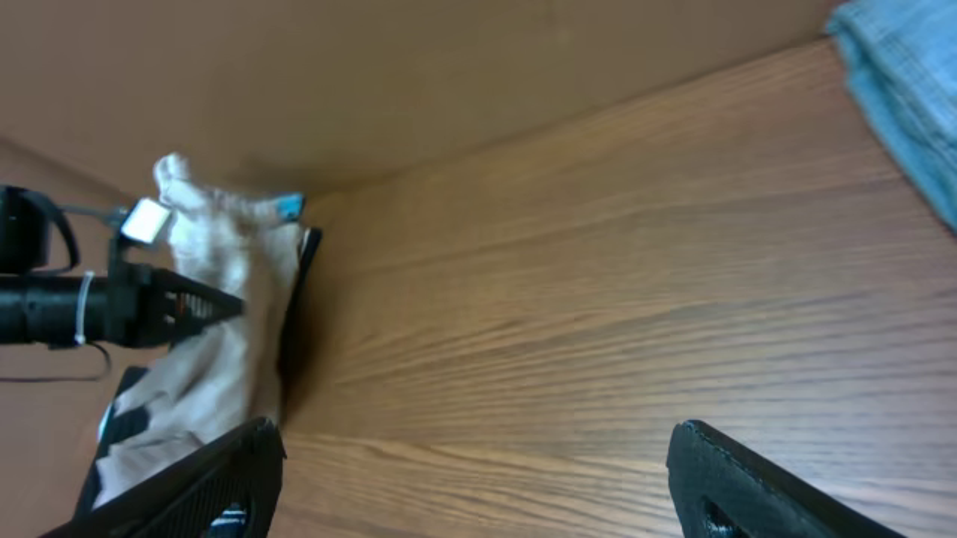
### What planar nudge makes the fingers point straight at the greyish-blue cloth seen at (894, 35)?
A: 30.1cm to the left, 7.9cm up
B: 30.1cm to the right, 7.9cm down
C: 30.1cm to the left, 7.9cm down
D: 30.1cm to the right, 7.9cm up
D

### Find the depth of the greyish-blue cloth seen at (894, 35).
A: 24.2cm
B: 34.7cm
B

